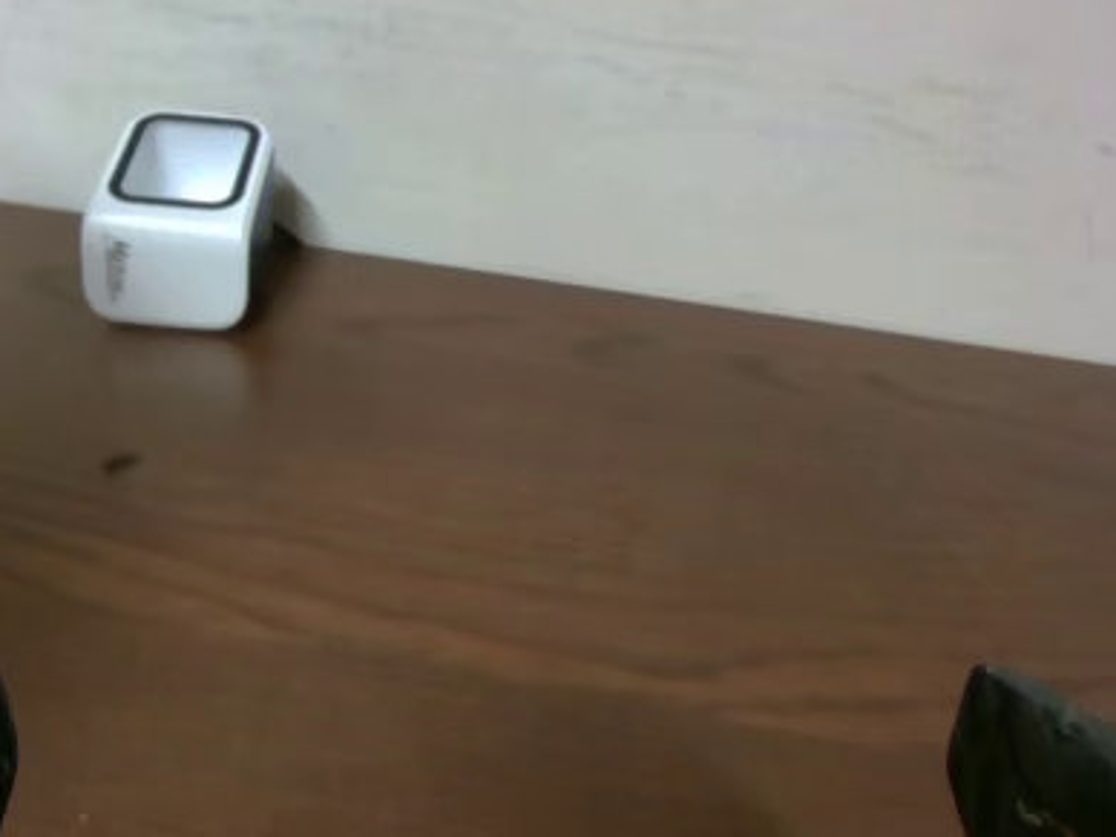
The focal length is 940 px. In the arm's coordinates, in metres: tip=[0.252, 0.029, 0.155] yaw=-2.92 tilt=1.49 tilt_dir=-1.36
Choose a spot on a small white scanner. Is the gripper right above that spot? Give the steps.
Small white scanner: pixel (176, 220)
Going straight down, the gripper lands: below the image
Gap right in the image ≈ -0.150 m
Gap up in the image ≈ 0.401 m
Image right, in the arm's axes = (cos(yaw), sin(yaw)) = (cos(-2.92), sin(-2.92)) = (-0.976, -0.220)
Image up, in the arm's axes = (-sin(yaw), cos(yaw)) = (0.220, -0.976)
Move = gap right × image right + gap up × image up = -0.150 × (-0.976, -0.220) + 0.401 × (0.220, -0.976) = (0.235, -0.358) m
Goal = tip + move = (0.252, 0.029) + (0.235, -0.358) = (0.487, -0.329) m
Distance to move = √(0.235² + (-0.358)²) = 0.428 m
Lined up (within 0.02 m)? 0.428 ≥ 0.02, so no
